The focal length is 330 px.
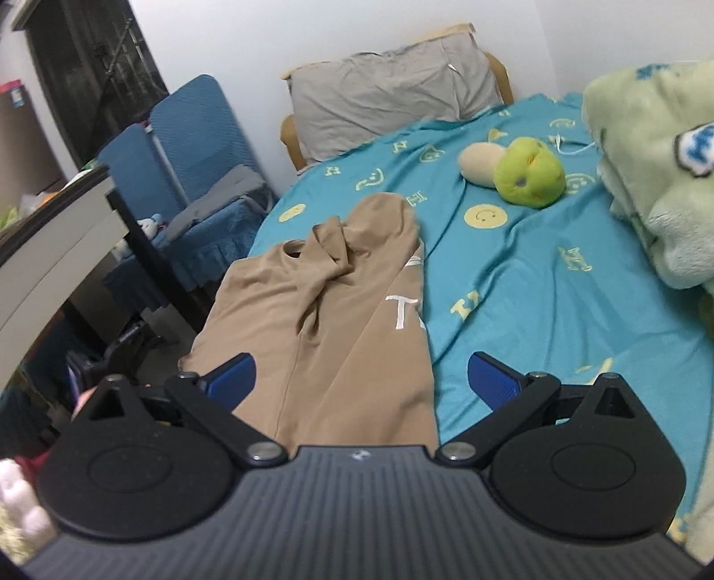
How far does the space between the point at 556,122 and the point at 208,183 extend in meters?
1.344

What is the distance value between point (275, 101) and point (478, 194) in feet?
3.264

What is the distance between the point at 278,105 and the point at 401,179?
80.0 centimetres

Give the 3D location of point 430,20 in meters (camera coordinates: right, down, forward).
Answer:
(0.248, -0.943, 0.930)

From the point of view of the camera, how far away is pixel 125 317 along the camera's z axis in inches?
62.28

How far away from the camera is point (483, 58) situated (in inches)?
34.55

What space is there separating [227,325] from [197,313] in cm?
55.8

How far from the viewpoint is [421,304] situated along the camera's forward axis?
34.6cm

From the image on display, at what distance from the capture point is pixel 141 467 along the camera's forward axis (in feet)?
0.140

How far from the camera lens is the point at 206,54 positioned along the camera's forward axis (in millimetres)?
1029

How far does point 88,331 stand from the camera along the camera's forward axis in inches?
43.11

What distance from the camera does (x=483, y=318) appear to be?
1.072 feet

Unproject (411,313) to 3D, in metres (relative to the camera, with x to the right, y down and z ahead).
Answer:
(0.049, 0.037, 0.329)

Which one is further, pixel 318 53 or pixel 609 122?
pixel 318 53

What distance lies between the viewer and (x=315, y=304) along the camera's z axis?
407 millimetres

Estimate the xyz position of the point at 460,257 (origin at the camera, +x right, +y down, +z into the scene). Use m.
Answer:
(0.127, -0.025, 0.417)

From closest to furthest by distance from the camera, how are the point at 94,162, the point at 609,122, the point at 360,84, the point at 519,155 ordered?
the point at 609,122
the point at 519,155
the point at 360,84
the point at 94,162

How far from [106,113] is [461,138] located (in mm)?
1750

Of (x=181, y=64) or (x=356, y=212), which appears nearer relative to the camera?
(x=356, y=212)

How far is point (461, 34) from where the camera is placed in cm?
87.3

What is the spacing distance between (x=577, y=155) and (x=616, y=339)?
45.3 centimetres

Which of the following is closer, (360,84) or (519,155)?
(519,155)

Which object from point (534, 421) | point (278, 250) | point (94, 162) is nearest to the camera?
point (534, 421)
